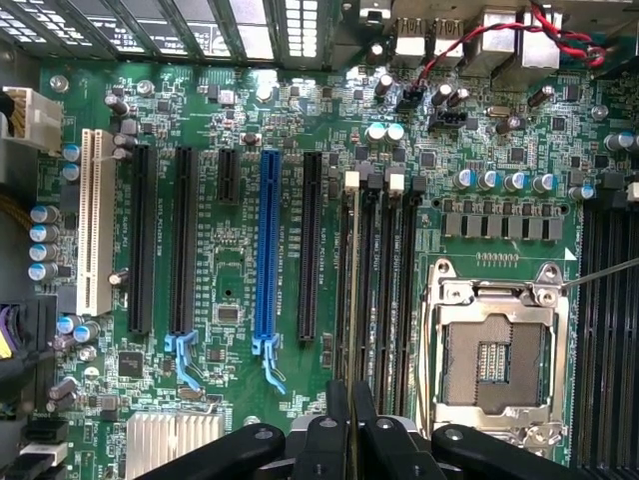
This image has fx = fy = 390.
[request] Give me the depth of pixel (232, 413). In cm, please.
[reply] 19.8 cm
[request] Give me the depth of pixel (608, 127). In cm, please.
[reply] 20.2 cm
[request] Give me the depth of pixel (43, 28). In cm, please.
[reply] 16.7 cm
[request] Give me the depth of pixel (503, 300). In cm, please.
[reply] 19.8 cm
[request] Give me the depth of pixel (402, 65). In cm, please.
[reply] 19.4 cm
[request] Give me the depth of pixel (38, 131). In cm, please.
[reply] 17.6 cm
